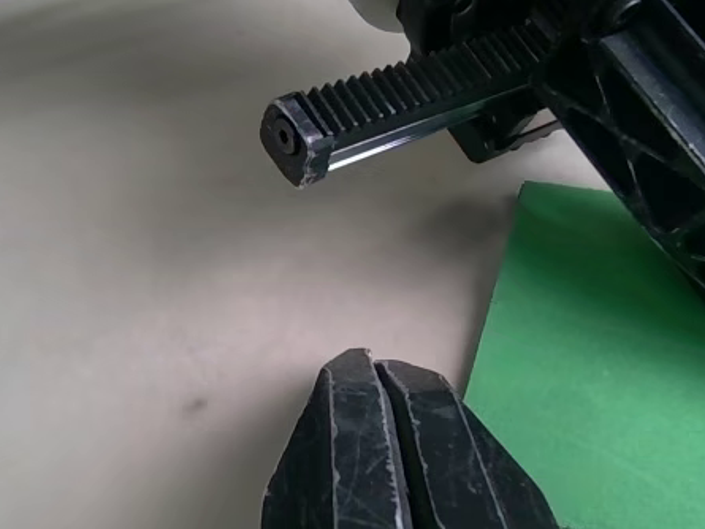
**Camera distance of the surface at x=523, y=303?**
4.7 inches.

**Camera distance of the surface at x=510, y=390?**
4.2 inches.

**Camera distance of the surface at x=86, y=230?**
5.6 inches.

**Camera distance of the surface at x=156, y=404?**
4.5 inches.

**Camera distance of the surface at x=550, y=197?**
5.5 inches.

